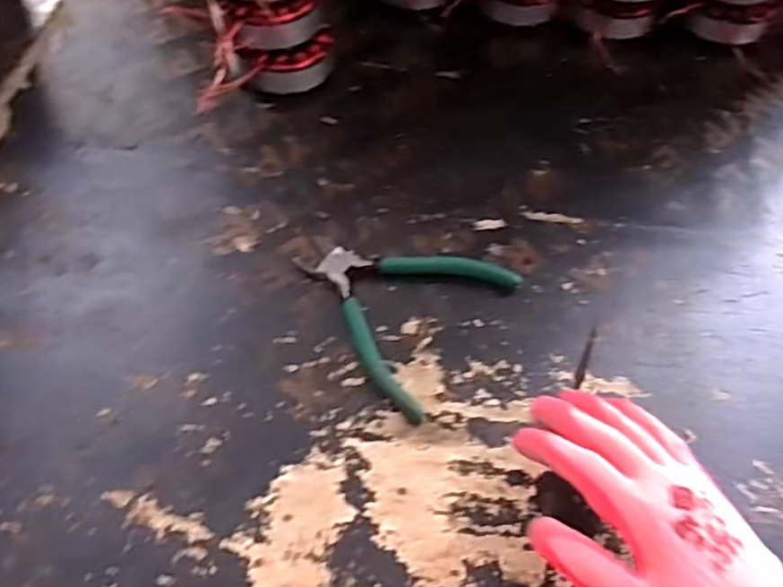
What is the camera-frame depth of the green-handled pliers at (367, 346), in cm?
47.5
